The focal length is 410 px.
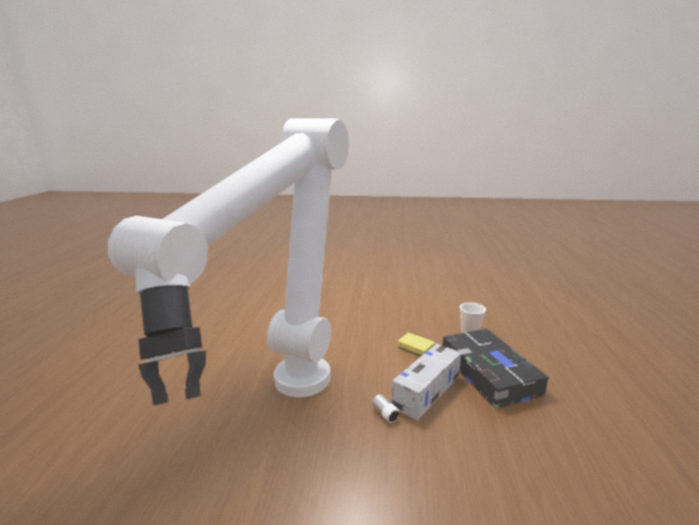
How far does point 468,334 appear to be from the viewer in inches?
44.50

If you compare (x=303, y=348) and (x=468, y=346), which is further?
(x=468, y=346)

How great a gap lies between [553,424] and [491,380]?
0.15 m

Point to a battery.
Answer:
(386, 408)

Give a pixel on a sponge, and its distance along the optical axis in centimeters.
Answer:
(414, 344), 114.4 centimeters

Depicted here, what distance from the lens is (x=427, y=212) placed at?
2.76 m

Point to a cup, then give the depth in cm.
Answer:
(470, 319), 119.7 cm

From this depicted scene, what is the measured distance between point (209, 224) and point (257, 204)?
110 mm

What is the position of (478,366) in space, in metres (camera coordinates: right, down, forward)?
(0.318, 0.255, 0.988)

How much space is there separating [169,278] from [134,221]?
0.12 metres

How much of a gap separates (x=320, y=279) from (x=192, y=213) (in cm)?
33.8

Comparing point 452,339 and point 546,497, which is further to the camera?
point 452,339

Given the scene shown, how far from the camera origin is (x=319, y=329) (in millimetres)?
957

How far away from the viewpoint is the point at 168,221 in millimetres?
697

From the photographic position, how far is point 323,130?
87.4 centimetres

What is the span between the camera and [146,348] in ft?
2.22

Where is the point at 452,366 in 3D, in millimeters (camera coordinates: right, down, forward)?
(252, 254, 985)

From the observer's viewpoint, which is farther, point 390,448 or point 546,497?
point 390,448

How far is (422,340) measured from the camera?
3.815ft

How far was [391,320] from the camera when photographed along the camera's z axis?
4.389ft

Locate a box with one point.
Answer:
(425,380)
